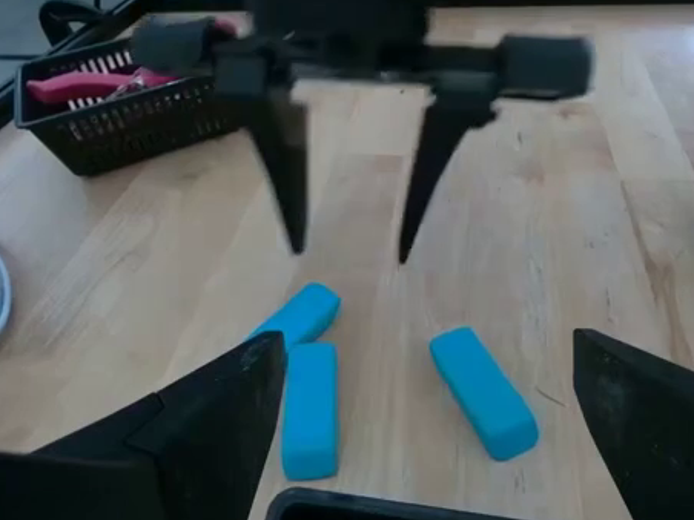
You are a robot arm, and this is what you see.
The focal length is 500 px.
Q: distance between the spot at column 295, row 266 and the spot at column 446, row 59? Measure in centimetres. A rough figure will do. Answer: 15 centimetres
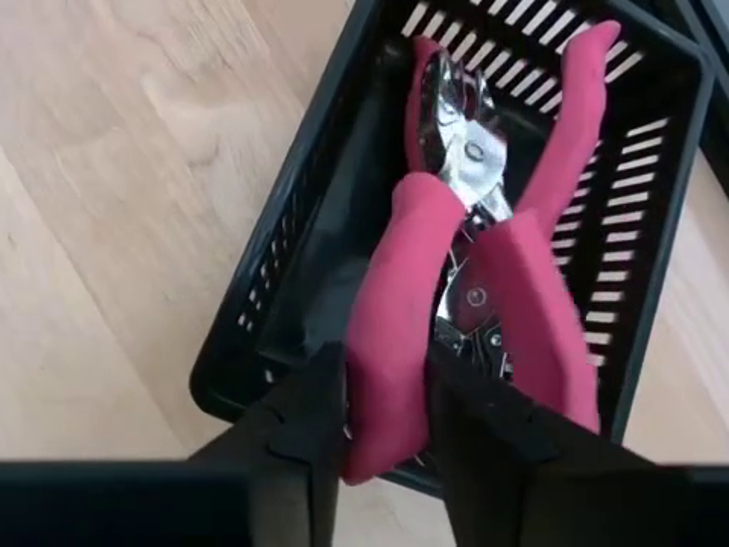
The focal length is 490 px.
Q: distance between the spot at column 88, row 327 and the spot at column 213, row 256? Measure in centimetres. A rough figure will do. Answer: 4 centimetres
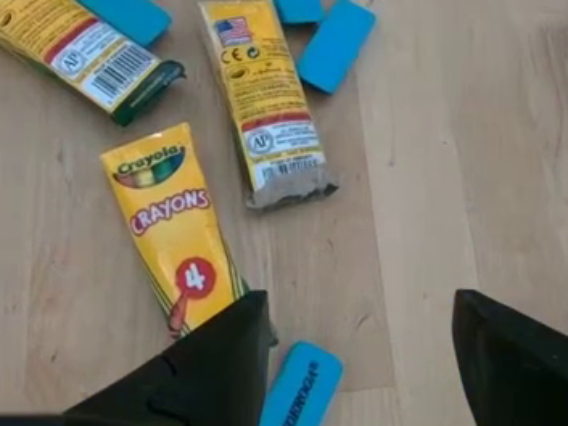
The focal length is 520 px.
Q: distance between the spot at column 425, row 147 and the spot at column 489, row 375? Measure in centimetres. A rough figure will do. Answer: 18 centimetres
